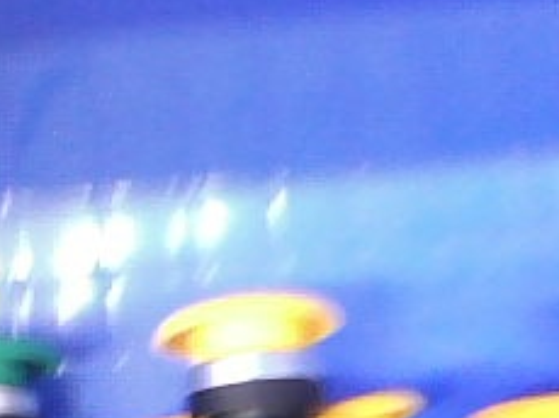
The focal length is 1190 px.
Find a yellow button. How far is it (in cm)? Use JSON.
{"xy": [246, 322], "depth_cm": 24.1}
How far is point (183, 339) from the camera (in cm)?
24.8
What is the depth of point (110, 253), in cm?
30.3
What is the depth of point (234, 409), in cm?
23.7
